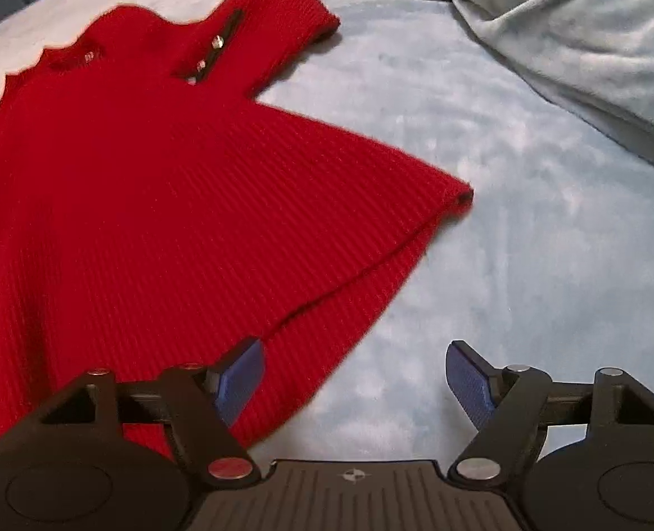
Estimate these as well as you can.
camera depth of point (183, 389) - 9cm
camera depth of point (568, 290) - 22cm
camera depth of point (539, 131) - 28cm
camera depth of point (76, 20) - 69cm
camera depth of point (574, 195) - 25cm
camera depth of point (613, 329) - 20cm
